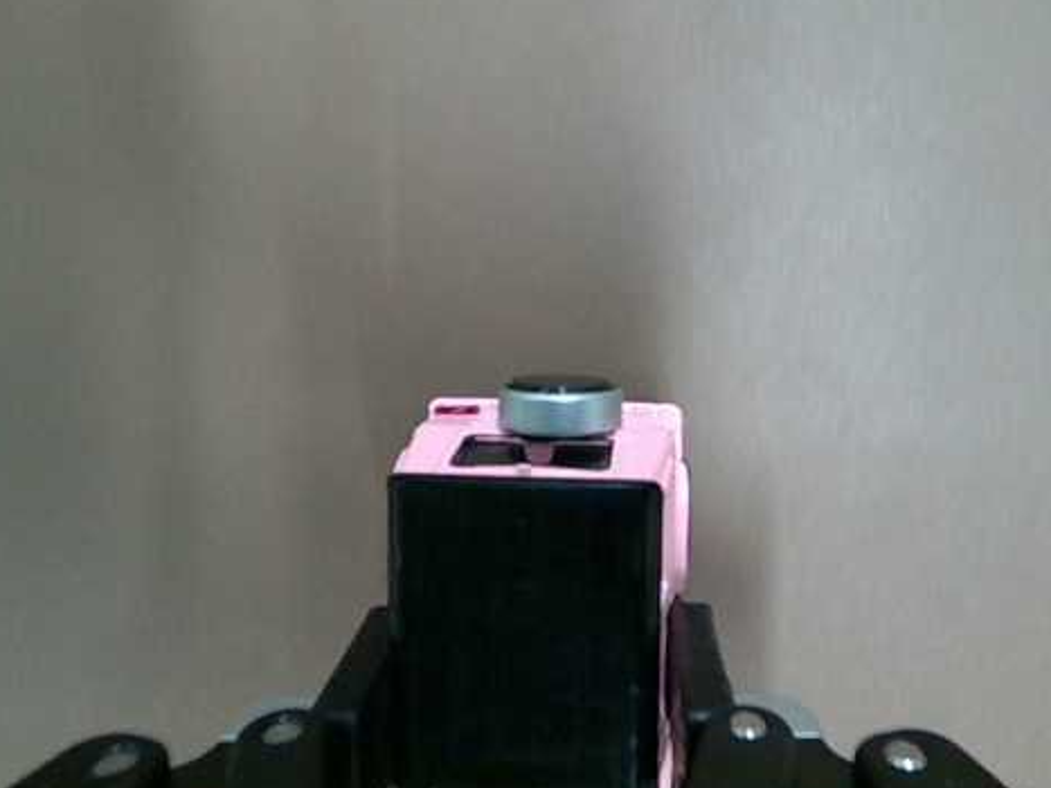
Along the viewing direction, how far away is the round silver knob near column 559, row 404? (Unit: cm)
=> 14.8 cm.
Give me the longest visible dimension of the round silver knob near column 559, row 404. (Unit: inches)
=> 0.8 in.
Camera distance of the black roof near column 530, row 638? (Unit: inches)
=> 5.3 in.
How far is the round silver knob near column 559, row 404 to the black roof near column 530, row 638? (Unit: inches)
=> 1.5 in.
